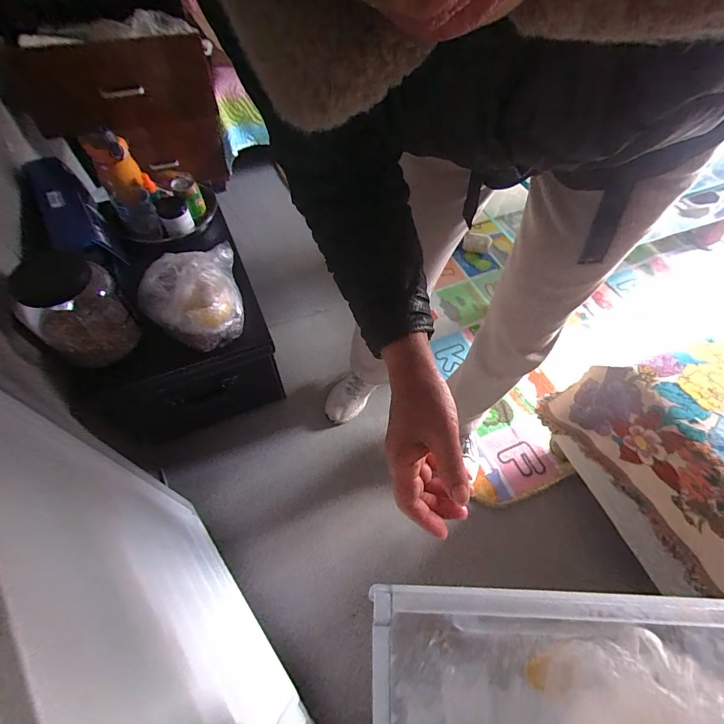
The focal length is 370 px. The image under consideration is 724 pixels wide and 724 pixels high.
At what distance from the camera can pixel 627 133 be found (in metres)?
0.197

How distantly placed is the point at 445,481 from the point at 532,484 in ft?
2.458

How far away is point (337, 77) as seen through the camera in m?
0.158

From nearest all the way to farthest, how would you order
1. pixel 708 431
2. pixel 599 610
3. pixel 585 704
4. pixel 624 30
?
pixel 624 30
pixel 599 610
pixel 585 704
pixel 708 431

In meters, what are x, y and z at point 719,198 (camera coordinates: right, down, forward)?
(1.191, -0.544, 1.230)

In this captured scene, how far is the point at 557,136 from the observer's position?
0.701ft

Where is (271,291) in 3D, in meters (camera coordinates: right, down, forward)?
(-0.315, -0.246, 1.290)

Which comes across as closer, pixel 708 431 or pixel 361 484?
pixel 708 431

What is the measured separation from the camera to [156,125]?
47.23 inches

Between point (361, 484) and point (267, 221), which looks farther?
point (267, 221)

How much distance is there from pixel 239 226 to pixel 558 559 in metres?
1.364

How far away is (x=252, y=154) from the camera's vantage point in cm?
139.1

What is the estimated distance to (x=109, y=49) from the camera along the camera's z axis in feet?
2.859

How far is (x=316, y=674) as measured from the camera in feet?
2.362

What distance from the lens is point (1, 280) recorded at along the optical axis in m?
0.600

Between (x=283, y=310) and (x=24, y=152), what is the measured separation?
727 millimetres

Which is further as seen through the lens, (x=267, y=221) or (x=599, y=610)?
(x=267, y=221)

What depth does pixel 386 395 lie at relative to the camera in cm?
104.6

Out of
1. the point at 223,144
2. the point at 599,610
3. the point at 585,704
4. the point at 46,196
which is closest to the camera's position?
the point at 599,610

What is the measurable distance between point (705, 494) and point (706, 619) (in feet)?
1.525

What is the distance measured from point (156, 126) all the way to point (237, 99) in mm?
296

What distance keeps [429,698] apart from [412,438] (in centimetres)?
25.5

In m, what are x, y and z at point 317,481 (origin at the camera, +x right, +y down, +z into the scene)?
(-0.111, 0.302, 0.930)
